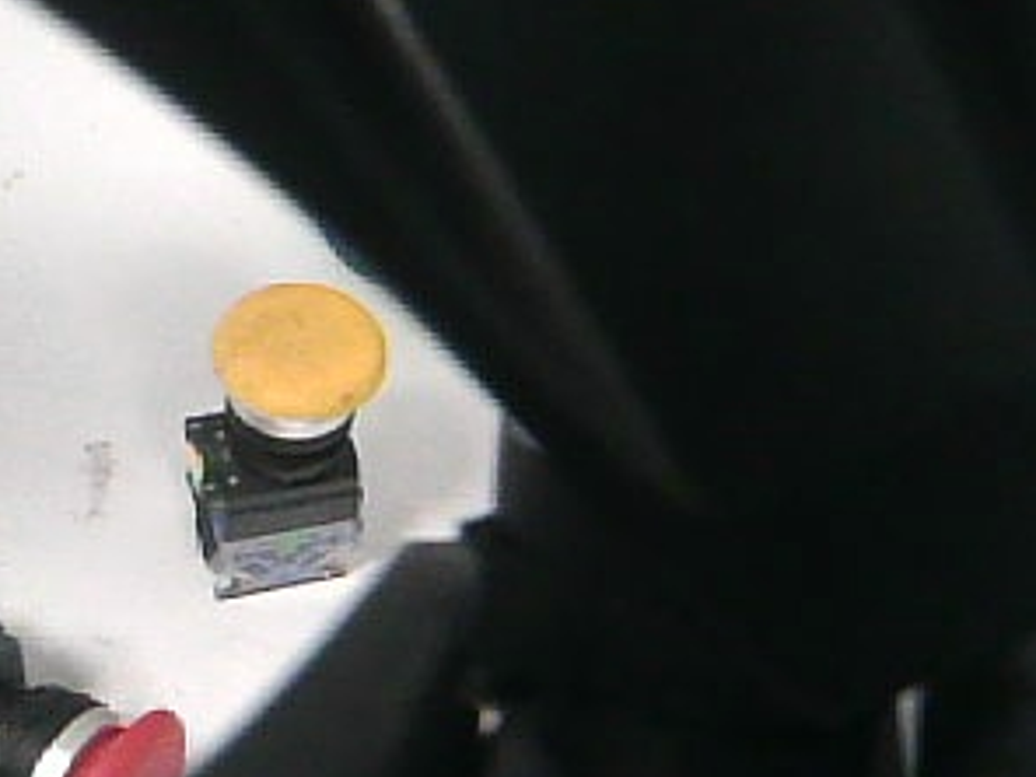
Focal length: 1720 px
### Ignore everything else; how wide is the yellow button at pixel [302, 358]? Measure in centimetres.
3.7 cm or so.

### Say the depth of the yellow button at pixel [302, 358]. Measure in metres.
Close to 0.381 m.

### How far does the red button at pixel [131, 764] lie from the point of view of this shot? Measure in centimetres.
Roughly 35.0 cm.

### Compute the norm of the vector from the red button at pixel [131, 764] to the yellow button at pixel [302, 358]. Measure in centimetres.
Approximately 9.0 cm.

